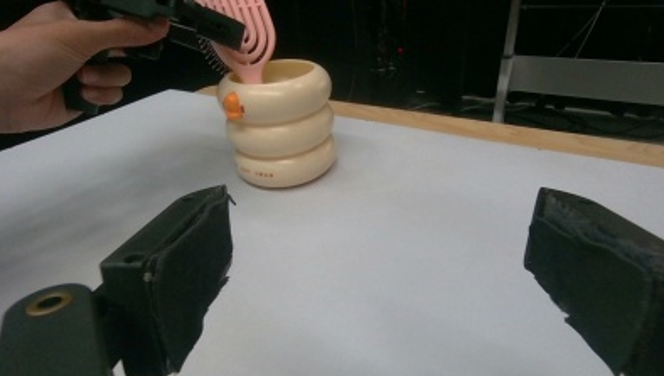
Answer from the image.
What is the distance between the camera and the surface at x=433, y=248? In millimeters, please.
260
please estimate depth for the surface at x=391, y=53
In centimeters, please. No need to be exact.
195
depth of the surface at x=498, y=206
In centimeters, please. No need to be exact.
29
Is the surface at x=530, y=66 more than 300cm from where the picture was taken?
No
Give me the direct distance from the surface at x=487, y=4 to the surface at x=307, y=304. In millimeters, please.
1746
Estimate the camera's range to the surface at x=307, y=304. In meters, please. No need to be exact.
0.23
